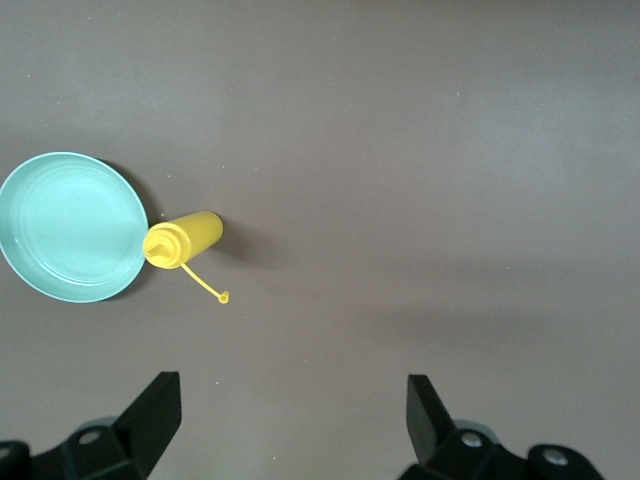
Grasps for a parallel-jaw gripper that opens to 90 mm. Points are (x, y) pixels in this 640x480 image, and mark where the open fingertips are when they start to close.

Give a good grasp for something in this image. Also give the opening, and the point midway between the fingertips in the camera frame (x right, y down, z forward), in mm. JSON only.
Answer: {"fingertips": [[155, 206], [180, 288]], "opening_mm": 87, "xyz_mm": [-156, 6, 391]}

